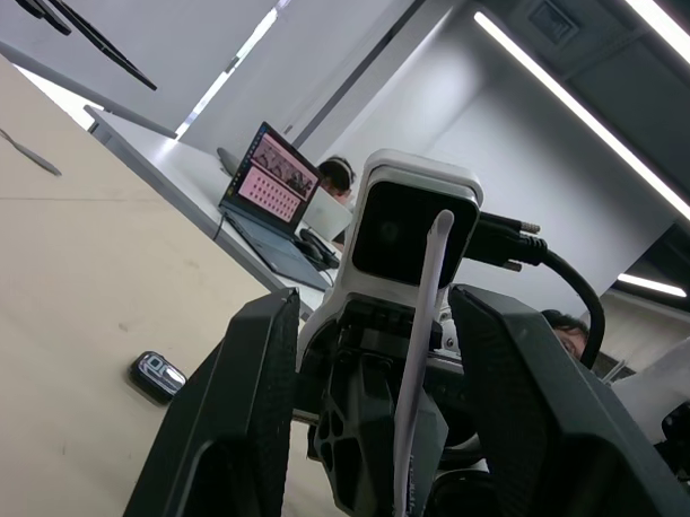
| the surface at (11, 422) distance from viewpoint | 21.0 cm. |
| distance between the surface at (35, 343) and the surface at (375, 323) | 22.0 cm. |
| the surface at (375, 323)-the surface at (249, 181) closer to camera | The surface at (375, 323). |
| depth of the surface at (259, 412) | 6.3 cm. |
